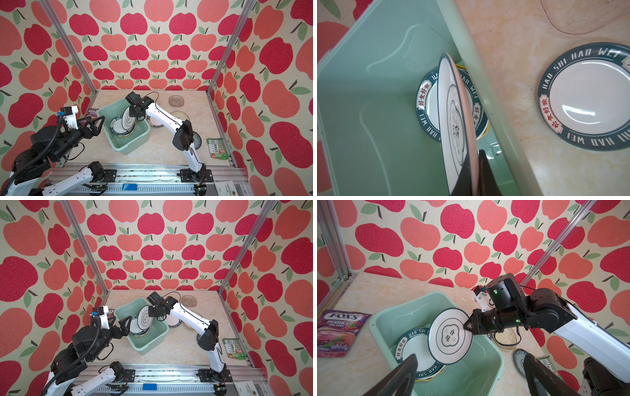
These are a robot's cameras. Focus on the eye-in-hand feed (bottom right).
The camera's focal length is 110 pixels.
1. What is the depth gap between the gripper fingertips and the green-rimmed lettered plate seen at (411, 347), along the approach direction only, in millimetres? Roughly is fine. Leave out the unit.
229
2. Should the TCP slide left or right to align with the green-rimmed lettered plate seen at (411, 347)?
left
